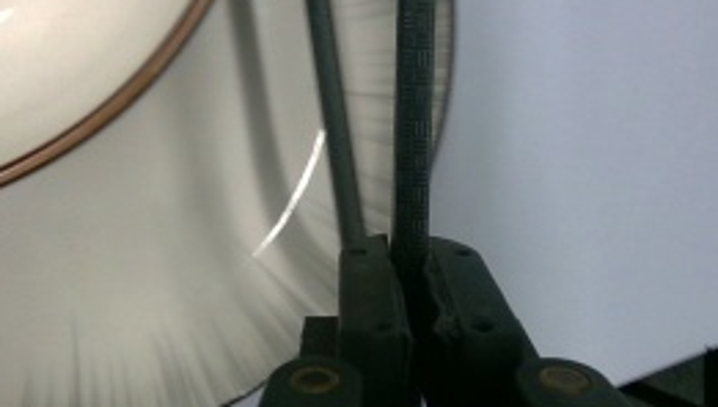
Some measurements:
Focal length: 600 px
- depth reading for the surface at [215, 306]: 0.147m.
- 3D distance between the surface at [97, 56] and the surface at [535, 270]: 0.139m.
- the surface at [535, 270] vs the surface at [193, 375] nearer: The surface at [193, 375].
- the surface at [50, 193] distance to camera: 0.139m.
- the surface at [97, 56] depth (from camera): 0.123m.
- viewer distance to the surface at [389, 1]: 0.143m.
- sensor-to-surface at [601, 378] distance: 0.069m.
